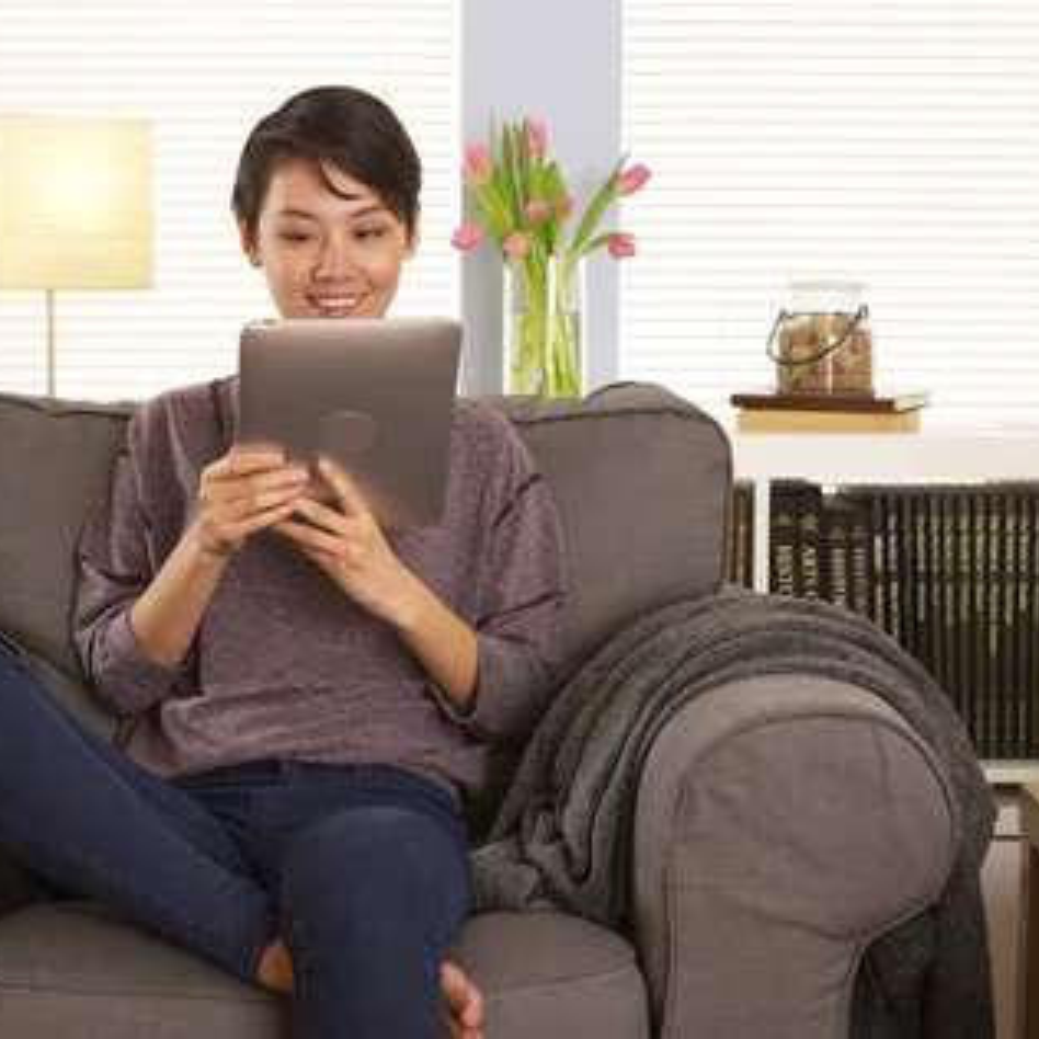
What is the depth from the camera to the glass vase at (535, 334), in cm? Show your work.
Opposite edges: (512, 265), (512, 395)
Real span parallel to the image plane ≈ 18.4 cm
Span in pixels = 395 - 265 = 130 px
Focal length ≈ 2260 px
Distance from the camera = focal length * real span / span in pixels = 2260 * 18.4 / 130 = 319.9 cm
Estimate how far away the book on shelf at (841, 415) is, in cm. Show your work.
Opposite edges: (732, 407), (928, 407)
Real span parallel to the image plane ≈ 25.6 cm
Span in pixels = 928 - 732 = 196 px
Distance from the camera = focal length * real span / span in pixels = 2260 * 25.6 / 196 = 295.2 cm
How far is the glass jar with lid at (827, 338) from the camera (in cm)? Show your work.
Opposite edges: (820, 280), (820, 395)
Real span parallel to the image plane ≈ 15.6 cm
Span in pixels = 395 - 280 = 115 px
Distance from the camera = focal length * real span / span in pixels = 2260 * 15.6 / 115 = 306.6 cm
